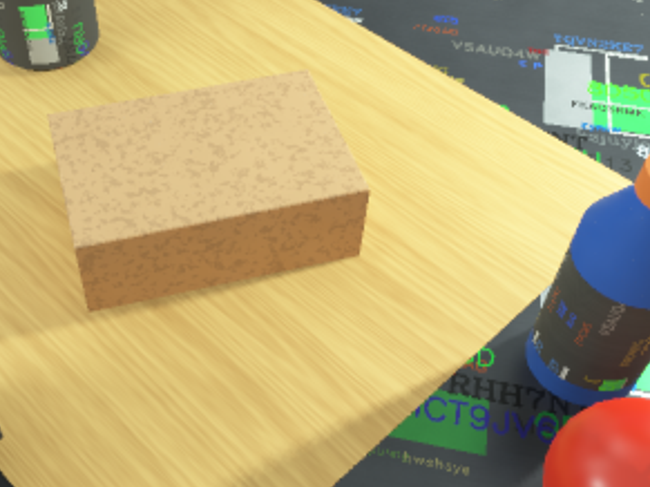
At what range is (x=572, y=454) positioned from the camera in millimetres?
382

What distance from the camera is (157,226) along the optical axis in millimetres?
450

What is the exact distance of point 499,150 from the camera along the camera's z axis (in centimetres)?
59.0

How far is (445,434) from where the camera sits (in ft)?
1.466

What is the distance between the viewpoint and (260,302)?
19.37 inches

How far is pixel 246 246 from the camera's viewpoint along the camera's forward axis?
480 mm

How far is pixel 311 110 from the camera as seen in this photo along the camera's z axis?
1.702 feet

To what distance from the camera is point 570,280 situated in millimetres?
423

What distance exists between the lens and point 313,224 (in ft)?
1.592
